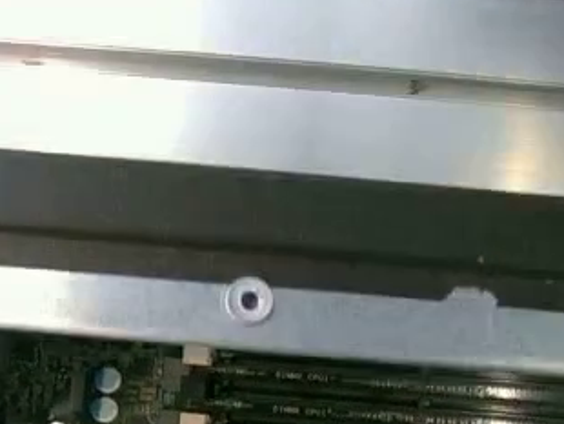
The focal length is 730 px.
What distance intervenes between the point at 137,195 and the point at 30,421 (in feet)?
0.535

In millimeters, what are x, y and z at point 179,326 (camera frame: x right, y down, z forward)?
(-11, 12, 74)

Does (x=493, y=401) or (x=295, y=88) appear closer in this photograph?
(x=493, y=401)

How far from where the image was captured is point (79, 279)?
73 millimetres

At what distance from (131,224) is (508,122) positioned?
0.219 metres

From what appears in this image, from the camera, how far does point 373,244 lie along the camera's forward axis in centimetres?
7.6

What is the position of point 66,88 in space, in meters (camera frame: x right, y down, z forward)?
(-0.075, -0.043, 0.252)

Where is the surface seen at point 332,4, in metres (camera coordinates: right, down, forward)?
(0.017, -0.072, 0.266)

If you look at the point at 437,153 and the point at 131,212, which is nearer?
the point at 131,212

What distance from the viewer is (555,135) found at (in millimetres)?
269

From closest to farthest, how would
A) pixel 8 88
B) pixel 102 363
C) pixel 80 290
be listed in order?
1. pixel 80 290
2. pixel 102 363
3. pixel 8 88

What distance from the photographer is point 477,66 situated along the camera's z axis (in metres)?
0.270

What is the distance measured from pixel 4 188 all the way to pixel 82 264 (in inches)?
0.44

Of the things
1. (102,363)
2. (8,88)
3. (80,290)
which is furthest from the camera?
(8,88)

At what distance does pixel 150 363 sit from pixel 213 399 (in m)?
0.023

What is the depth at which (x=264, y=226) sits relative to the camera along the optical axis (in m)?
0.075

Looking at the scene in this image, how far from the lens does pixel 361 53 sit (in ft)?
0.870

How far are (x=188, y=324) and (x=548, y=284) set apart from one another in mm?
38

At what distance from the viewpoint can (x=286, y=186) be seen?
7.6 centimetres

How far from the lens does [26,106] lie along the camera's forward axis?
0.815 ft

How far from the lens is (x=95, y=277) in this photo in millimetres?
73

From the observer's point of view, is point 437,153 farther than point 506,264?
Yes

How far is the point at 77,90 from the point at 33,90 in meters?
0.015
